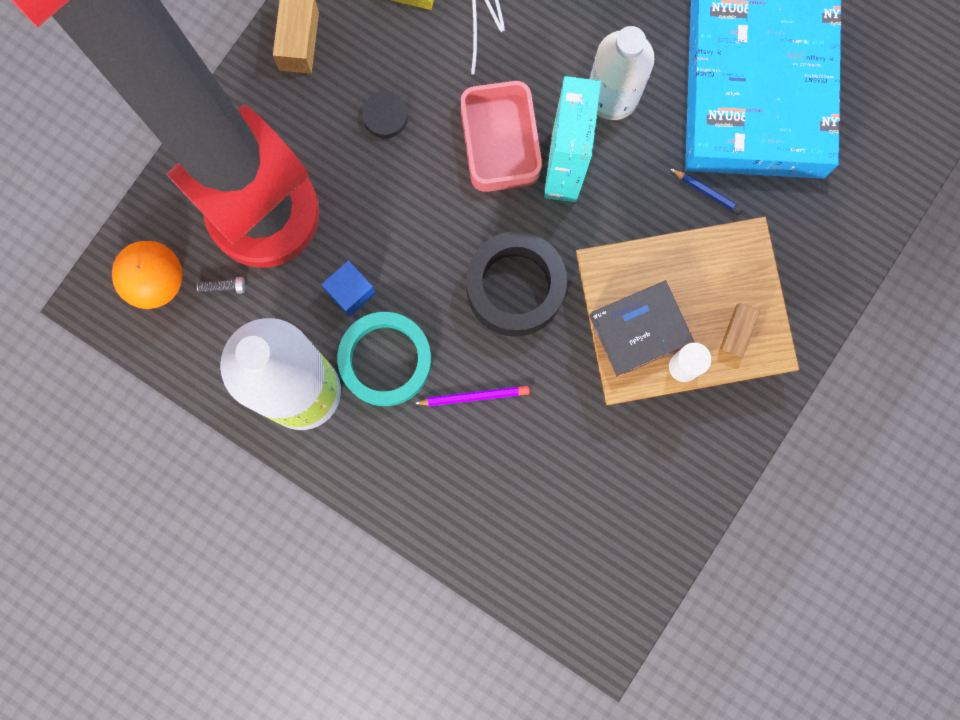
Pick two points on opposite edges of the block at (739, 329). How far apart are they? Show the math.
Real size: about 5.7 cm
Edge pixels: (730, 355), (748, 306)
Apparent size = sqrt((748 - 730)^2 + (355 - 306)^2) = 52 px
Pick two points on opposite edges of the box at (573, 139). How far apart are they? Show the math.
Real size: about 4.0 cm
Edge pixels: (552, 136), (592, 142)
Apparent size = sqrt((592 - 552)^2 + (142 - 136)^2) = 40 px
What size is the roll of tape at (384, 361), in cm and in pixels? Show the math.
Real size: about 10.4 cm
Edge pixels: (384, 312), (384, 405)
Apparent size = 405 - 312 = 93 px
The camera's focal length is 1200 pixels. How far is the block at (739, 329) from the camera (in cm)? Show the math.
Depth = focal length * real size / apparent size = 1200 * 5.7 / 52 = 131.5 cm
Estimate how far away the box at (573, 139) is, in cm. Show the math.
Depth = focal length * real size / apparent size = 1200 * 4.0 / 40 = 120.0 cm
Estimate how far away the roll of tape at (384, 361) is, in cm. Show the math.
Depth = focal length * real size / apparent size = 1200 * 10.4 / 93 = 134.2 cm
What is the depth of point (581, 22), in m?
1.414
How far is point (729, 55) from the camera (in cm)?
135.0
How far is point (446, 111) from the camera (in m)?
1.398
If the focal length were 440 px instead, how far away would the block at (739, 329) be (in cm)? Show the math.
Depth = focal length * real size / apparent size = 440 * 5.7 / 52 = 48.2 cm
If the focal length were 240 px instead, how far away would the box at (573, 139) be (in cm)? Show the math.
Depth = focal length * real size / apparent size = 240 * 4.0 / 40 = 24.0 cm
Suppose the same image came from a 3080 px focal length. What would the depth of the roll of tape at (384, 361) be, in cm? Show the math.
Depth = focal length * real size / apparent size = 3080 * 10.4 / 93 = 344.4 cm
